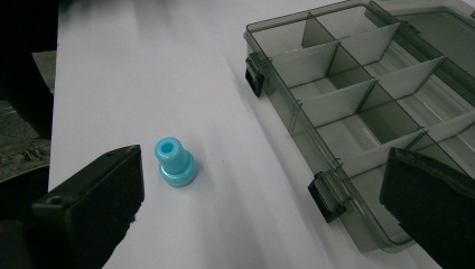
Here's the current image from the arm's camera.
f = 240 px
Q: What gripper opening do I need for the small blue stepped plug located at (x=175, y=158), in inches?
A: 1.0 in
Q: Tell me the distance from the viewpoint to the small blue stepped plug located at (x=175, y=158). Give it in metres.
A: 0.155 m
